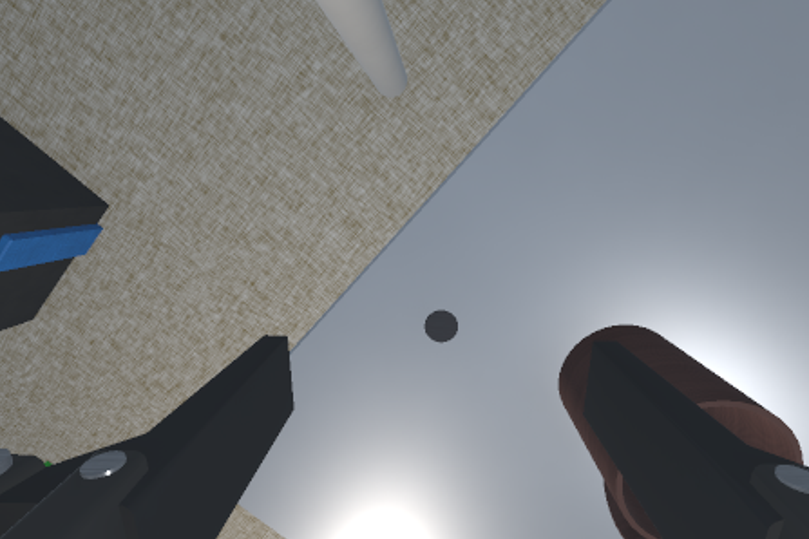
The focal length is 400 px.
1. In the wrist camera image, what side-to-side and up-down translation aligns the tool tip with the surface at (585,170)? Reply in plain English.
9.8 cm right and 5.4 cm up to line up with the surface at (585,170).
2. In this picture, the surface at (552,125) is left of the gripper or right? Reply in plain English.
The surface at (552,125)? right.
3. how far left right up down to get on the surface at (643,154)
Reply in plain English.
Move 13.3 cm right and 6.3 cm up to align with the surface at (643,154).
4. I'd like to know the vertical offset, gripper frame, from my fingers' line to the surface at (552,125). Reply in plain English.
Jog 8.1 cm up.
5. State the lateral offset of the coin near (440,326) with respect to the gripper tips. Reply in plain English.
I'd say 0.5 cm right.
